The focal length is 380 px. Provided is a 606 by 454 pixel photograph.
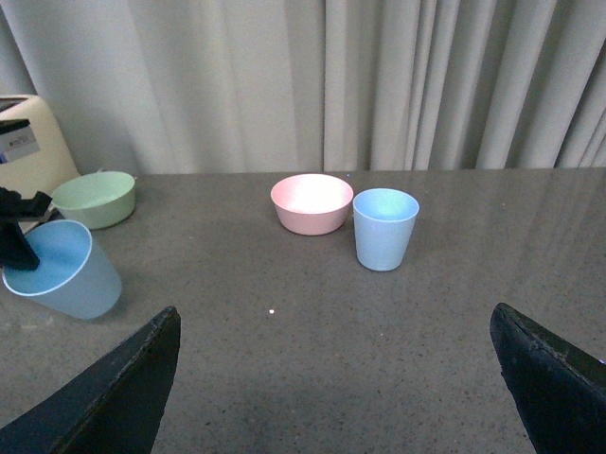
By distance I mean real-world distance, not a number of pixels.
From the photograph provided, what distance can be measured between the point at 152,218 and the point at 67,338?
0.791ft

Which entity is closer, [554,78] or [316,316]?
[316,316]

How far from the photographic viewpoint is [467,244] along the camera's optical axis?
52.0 centimetres

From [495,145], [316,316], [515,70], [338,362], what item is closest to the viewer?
[338,362]

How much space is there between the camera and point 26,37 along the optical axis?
1.946 ft

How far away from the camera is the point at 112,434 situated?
0.228 feet

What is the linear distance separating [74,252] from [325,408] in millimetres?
307

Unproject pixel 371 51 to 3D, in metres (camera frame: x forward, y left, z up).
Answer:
(0.616, -0.112, 0.296)

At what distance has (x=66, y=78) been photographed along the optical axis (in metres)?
0.642

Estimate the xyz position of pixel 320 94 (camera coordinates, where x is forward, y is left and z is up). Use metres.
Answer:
(0.658, -0.030, 0.240)

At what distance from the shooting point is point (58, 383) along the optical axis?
1.135 ft

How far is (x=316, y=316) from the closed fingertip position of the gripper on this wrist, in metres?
0.319

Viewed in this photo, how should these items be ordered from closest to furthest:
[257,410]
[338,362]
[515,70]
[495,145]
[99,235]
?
[257,410], [338,362], [99,235], [515,70], [495,145]

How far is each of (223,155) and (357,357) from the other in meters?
0.502

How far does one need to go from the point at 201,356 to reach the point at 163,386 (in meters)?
0.301

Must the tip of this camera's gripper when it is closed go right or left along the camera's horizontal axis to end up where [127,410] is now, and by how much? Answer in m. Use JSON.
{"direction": "left", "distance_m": 0.043}

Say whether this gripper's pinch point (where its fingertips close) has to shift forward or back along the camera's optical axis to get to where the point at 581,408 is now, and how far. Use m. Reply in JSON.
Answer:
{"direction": "back", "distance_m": 0.029}

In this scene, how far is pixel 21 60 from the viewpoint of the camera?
2.065ft

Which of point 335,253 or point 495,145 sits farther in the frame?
point 495,145

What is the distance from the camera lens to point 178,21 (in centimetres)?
58.8

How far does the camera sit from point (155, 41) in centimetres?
59.2

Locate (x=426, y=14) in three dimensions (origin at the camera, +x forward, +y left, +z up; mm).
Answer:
(547, -180, 318)

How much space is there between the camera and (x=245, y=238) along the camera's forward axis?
0.542 meters

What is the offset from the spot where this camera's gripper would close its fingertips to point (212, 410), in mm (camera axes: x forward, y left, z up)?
(220, 85, -131)

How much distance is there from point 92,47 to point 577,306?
783 mm

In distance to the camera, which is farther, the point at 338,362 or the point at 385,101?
the point at 385,101

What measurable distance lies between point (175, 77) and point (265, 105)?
15.7cm
